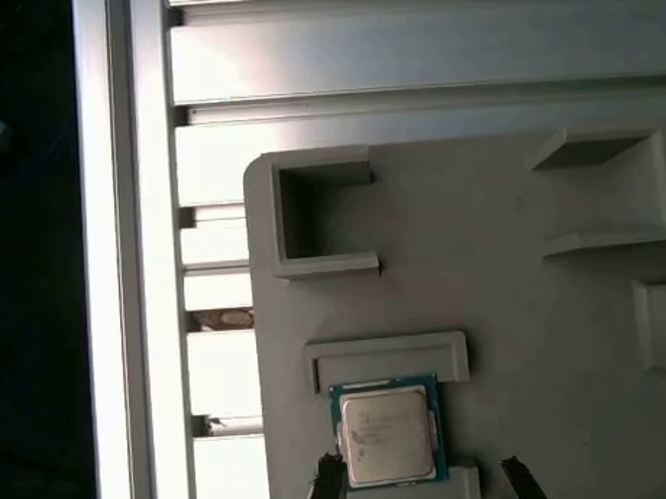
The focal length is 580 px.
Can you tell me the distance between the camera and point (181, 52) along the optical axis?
23.1cm

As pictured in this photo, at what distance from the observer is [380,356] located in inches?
7.92

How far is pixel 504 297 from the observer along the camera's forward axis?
207 millimetres

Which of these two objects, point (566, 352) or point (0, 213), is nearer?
point (566, 352)

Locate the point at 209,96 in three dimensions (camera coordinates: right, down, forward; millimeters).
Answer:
(-48, -60, 230)

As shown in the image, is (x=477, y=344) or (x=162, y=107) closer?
(x=477, y=344)

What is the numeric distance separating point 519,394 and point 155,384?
0.452ft

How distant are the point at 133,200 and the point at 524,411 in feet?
0.56

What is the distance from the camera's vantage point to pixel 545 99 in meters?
0.22

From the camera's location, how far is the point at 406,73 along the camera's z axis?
22.4 centimetres

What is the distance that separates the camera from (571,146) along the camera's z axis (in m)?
0.18

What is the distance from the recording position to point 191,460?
0.22m

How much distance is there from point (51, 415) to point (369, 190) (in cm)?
107.0

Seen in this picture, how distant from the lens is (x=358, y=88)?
8.85 inches

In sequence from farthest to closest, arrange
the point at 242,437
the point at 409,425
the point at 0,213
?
the point at 0,213, the point at 242,437, the point at 409,425

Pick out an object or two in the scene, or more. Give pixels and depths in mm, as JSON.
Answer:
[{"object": "cpu", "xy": [387, 430], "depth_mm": 195}, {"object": "grey fixture plate", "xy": [542, 356], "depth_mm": 205}]

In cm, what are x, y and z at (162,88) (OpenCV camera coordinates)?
(-6.6, -6.3, 23.1)

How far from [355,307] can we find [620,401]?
0.10 metres
